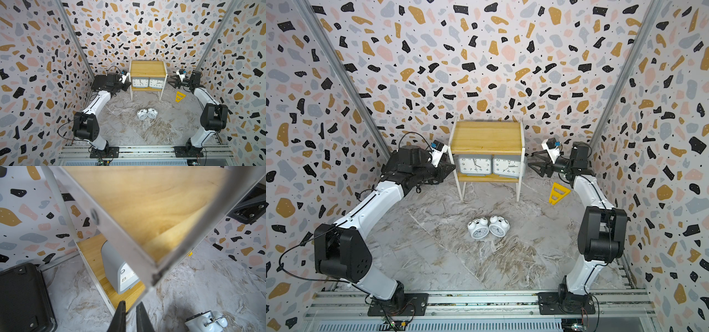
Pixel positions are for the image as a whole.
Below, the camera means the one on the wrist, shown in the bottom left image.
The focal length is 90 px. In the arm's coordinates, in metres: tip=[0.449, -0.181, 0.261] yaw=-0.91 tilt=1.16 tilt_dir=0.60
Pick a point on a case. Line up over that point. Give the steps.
Case: pixel (21, 295)
Where the gripper would land: (119, 323)
Gap right in the picture ≈ -0.257 m
Gap up in the picture ≈ 0.048 m
Picture right, in the arm's axes = (cos(yaw), sin(yaw)) = (cos(-0.91), sin(-0.91)) = (0.614, -0.790)
Picture up, in the arm's axes = (-sin(yaw), cos(yaw)) = (0.790, 0.614)
Move = gap right × picture right + gap up × picture up = -0.257 × (0.614, -0.790) + 0.048 × (0.790, 0.614) = (-0.120, 0.233) m
Goal = tip + move = (0.449, -0.181) + (-0.120, 0.233) = (0.329, 0.052) m
Distance to move = √((-0.120)² + 0.233²) = 0.262 m
Already lined up (within 0.02 m)? 0.262 ≥ 0.02, so no
